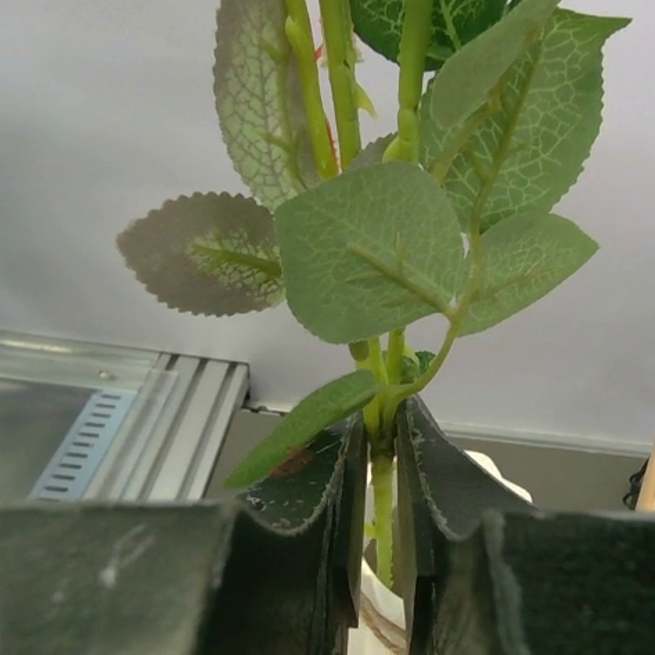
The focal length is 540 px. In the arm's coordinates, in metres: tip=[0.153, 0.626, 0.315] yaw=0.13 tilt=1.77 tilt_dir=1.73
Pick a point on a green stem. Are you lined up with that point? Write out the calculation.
Green stem: at (297, 28)
Spot straight below the gripper: (383, 400)
Error right in the image ≈ -0.027 m
Error up in the image ≈ -0.001 m
Image right, in the arm's axes = (cos(yaw), sin(yaw)) = (cos(0.13), sin(0.13)) = (0.992, 0.130)
Image up, in the arm's axes = (-sin(yaw), cos(yaw)) = (-0.130, 0.992)
Move = error right × image right + error up × image up = -0.027 × (0.992, 0.130) + (-0.001) × (-0.130, 0.992) = (-0.027, -0.005) m
Target = tip + move = (0.153, 0.626) + (-0.027, -0.005) = (0.126, 0.621) m
Length of the move = √((-0.027)² + (-0.005)²) = 0.027 m
Lined up (within 0.02 m)? 0.027 ≥ 0.02, so no
